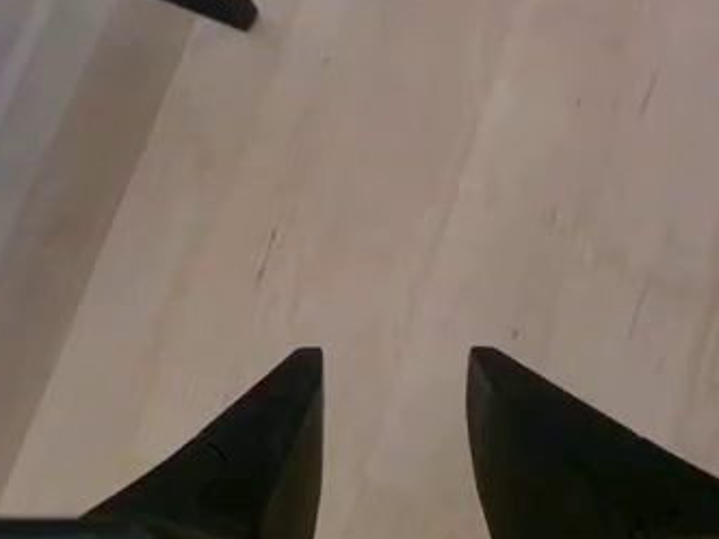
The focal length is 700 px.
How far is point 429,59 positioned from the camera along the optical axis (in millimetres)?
293

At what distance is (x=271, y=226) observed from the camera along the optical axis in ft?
0.950

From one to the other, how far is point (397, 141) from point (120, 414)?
0.159 m

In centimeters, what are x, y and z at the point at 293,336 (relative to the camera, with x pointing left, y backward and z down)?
(2.6, -27.7, 2.6)

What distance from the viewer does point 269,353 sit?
277mm

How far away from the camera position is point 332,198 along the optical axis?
0.287m

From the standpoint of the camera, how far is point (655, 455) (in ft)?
0.237

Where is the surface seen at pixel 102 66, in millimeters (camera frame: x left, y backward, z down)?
(123, -326, -97)

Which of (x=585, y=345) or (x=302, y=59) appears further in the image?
(x=302, y=59)

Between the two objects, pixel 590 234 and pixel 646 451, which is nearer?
pixel 646 451

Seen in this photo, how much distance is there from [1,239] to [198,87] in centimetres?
11.5

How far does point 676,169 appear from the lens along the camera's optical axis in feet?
0.863

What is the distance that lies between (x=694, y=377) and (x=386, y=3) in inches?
7.62

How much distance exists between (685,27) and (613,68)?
1.23 inches

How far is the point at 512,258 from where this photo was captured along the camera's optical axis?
267 millimetres

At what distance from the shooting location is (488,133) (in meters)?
0.281

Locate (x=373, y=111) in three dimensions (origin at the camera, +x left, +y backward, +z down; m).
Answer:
(-0.005, -0.293, -0.066)

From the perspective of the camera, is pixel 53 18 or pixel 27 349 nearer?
pixel 27 349

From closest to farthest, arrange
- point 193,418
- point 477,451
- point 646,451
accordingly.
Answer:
point 646,451, point 477,451, point 193,418

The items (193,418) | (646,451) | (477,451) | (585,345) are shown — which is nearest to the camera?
(646,451)

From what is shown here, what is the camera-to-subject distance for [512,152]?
0.277m

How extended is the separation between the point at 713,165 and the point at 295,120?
164 millimetres
